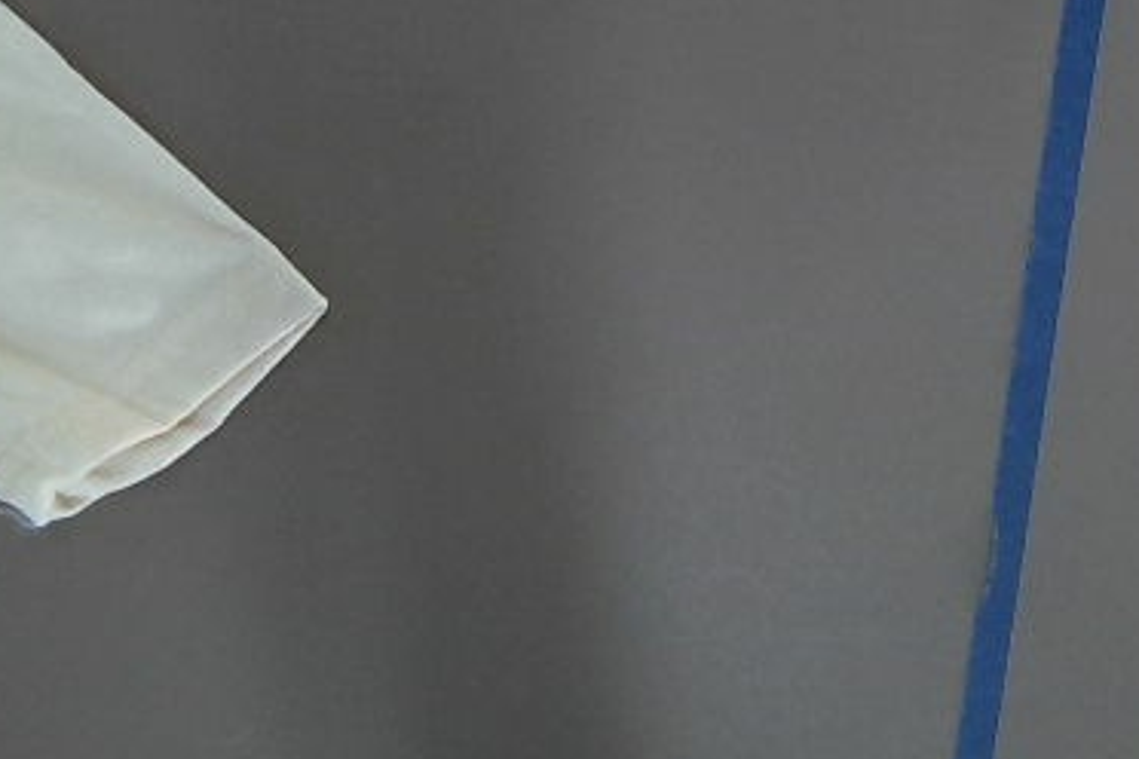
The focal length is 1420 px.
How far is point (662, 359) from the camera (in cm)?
35.9
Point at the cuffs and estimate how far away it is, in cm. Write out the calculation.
Pixel: (111, 374)
Edges: (0, 501), (314, 293)
Apparent span = √((314 − 0)² + (501 − 293)²) = 377 px
True span ≈ 9.5 cm
Distance from the camera = focal length × true span ÷ apparent span = 1420 × 9.5 ÷ 377 = 35.8 cm
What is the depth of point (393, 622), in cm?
36.9
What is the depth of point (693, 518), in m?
0.364
